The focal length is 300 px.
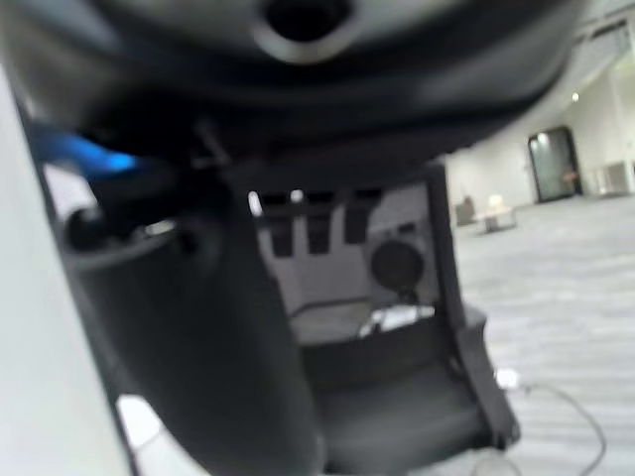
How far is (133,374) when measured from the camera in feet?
0.216

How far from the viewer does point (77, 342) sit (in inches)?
9.91

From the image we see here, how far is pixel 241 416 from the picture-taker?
0.229 feet

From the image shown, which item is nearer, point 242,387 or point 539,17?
point 539,17

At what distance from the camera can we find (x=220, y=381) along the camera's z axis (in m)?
0.066

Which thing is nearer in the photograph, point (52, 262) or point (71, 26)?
point (71, 26)

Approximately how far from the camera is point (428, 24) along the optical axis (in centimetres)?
4.3

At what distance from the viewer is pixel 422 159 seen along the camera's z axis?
0.202ft

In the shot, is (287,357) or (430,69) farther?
(287,357)

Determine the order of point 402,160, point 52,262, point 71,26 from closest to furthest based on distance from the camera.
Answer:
point 71,26
point 402,160
point 52,262

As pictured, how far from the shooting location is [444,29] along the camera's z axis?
0.143 feet

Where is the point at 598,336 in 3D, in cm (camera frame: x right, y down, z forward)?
(113.8, 35.6, 119.9)

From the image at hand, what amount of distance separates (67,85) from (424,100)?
0.057 meters

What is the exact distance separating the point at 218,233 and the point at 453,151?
51 mm

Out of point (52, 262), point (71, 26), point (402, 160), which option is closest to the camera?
point (71, 26)

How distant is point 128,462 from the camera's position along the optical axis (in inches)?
10.37

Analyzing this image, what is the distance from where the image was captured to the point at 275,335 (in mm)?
69

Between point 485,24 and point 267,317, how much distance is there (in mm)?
65

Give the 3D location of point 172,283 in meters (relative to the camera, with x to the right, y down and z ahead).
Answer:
(-0.029, 0.007, 0.061)

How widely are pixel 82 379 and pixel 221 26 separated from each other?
306mm

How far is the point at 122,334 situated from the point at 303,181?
4.9 cm

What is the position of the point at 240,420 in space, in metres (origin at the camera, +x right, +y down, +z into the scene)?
(-0.018, 0.040, 0.070)
